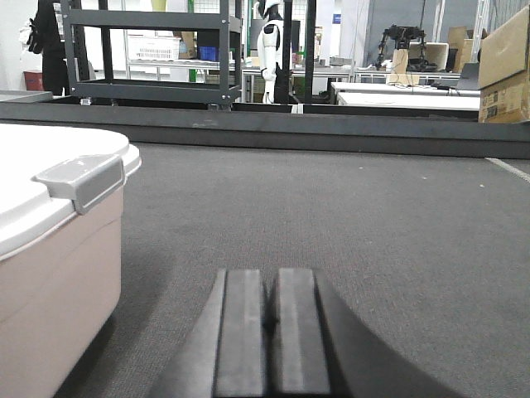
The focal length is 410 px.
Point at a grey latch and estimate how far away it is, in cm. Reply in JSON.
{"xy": [79, 177], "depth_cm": 23.5}
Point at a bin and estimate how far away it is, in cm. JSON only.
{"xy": [50, 274], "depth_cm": 23.5}
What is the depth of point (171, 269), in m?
0.443
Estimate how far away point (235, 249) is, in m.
0.488
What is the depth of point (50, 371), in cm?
25.1
